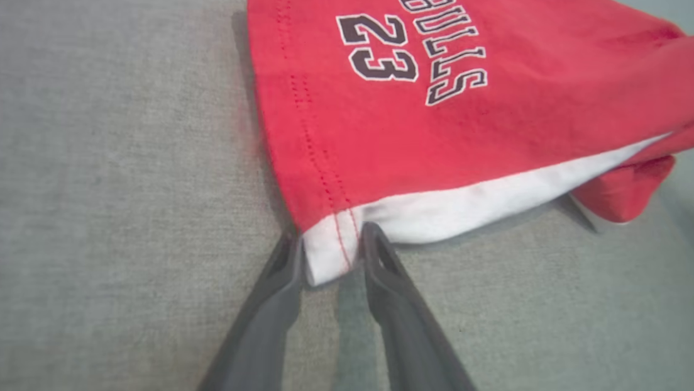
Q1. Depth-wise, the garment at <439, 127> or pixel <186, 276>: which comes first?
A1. pixel <186, 276>

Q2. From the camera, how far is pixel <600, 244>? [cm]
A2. approx. 17.1 cm

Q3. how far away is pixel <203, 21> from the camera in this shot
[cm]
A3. approx. 13.2 cm

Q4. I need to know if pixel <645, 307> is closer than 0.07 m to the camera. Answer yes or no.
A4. no

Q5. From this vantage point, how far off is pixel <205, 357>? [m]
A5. approx. 0.079 m

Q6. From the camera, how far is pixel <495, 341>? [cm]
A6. approx. 11.7 cm

